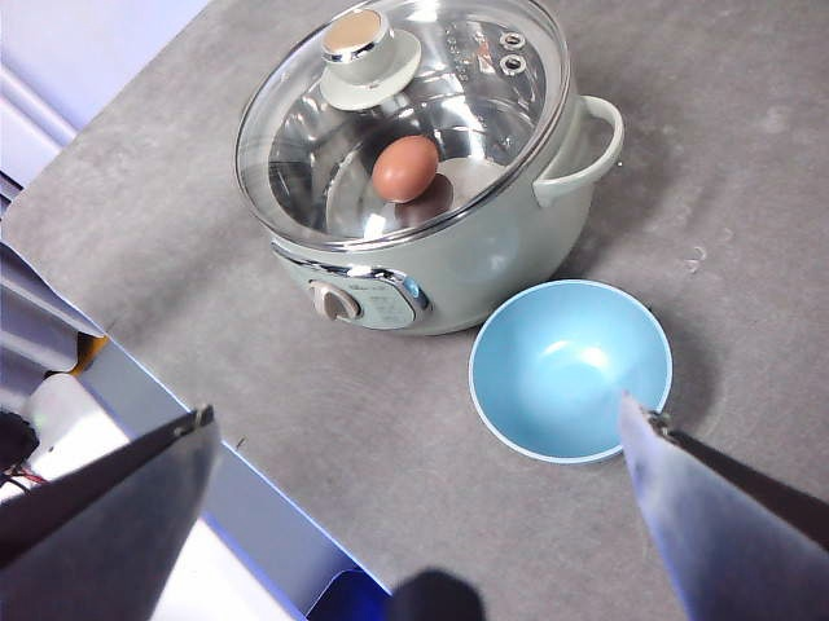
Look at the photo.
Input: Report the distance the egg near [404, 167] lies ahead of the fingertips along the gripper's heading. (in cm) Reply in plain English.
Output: The egg near [404, 167] lies ahead of the gripper tips, along the gripper axis, by 32.8 cm.
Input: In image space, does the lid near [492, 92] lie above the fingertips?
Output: Yes.
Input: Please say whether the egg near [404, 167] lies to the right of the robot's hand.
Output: no
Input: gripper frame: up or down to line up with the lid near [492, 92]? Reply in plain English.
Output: In the gripper's frame, pointing straight at the lid near [492, 92] requires the gripper to move up.
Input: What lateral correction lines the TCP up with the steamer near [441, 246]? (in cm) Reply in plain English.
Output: I need to move sideways to line up with the steamer near [441, 246], and the move is 1.0 cm right.
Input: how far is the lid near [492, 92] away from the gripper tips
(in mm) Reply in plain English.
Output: The Euclidean distance from the gripper fingertips to the lid near [492, 92] is 378 mm.
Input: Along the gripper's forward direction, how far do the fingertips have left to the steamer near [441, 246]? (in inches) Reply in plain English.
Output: Moving straight along its axis, the tool tip reaches the level of the steamer near [441, 246] after 8.6 in.
